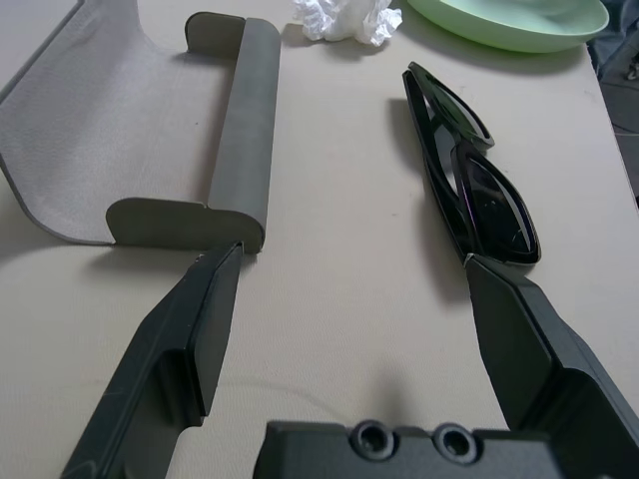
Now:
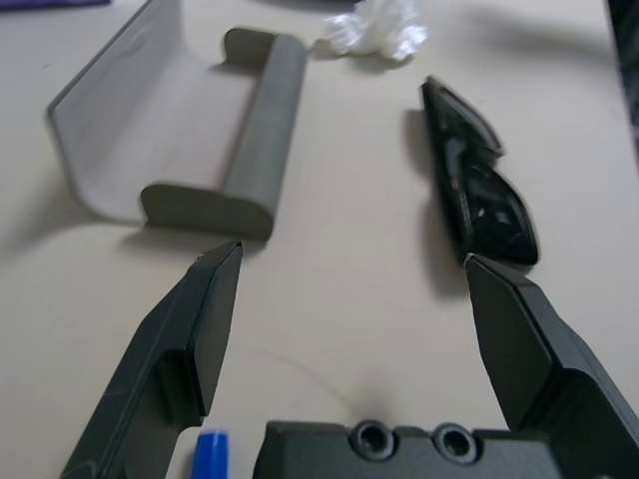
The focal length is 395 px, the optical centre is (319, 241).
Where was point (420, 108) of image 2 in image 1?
[406, 97]
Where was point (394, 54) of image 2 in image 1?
[372, 39]
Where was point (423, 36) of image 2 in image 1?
[400, 19]
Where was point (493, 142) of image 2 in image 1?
[482, 132]
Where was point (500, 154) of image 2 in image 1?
[490, 144]
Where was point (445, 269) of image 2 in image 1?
[447, 272]
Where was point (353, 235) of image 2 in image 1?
[348, 240]
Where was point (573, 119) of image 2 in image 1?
[554, 103]
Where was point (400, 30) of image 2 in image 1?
[377, 12]
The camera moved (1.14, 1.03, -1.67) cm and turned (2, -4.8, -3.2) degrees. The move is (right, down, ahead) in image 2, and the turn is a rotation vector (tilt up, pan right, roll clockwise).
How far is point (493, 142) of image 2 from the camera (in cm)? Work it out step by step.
In image 1: (482, 132)
Lens distortion: small
With the camera's turn undone = (482, 132) rotated by (-2, 4.8, 3.2) degrees = (526, 153)
Shift in x = 526 - 493 = 33 px
Pixels from centre = 526 - 319 = 207 px
Depth = (focal length * move right - pixels from centre * move ahead) / shift = (395 * 1.14 - 207 * (-1.67)) / 33 = (450.3 - (-345.69)) / 33 = 795.99 / 33 = 24.1 cm
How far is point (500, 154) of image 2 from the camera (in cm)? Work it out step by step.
In image 1: (490, 144)
Lens distortion: small
With the camera's turn undone = (490, 144) rotated by (-2, 4.8, 3.2) degrees = (534, 166)
Shift in x = 534 - 500 = 34 px
Pixels from centre = 534 - 319 = 215 px
Depth = (focal length * move right - pixels from centre * move ahead) / shift = (395 * 1.14 - 215 * (-1.67)) / 34 = (450.3 - (-359.05)) / 34 = 809.35 / 34 = 23.8 cm
